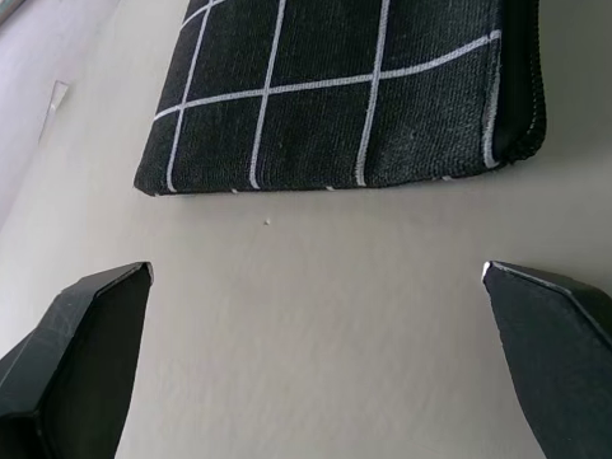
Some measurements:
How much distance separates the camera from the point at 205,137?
roughly 160 millimeters
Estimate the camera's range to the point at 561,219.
roughly 104 millimeters
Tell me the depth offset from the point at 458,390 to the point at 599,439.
roughly -35 millimeters
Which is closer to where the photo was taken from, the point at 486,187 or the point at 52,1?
the point at 486,187
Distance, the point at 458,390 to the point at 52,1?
roughly 309 millimeters
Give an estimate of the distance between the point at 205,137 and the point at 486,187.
roughly 87 millimeters
